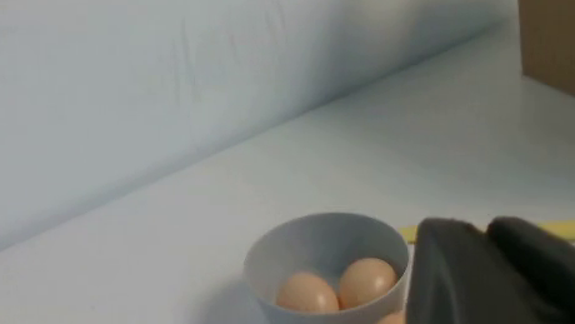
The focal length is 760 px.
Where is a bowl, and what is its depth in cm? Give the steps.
Position in the image: (288, 249)
Edge pixels: (263, 315), (403, 239)
Span in pixels = √((403 - 263)² + (315 - 239)²) = 159 px
Actual span ≈ 11.5 cm
Distance = focal length · actual span / span in pixels = 760 · 11.5 / 159 = 55.0 cm
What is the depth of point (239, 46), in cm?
80.7
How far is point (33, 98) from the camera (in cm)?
70.0
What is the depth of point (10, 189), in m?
0.72
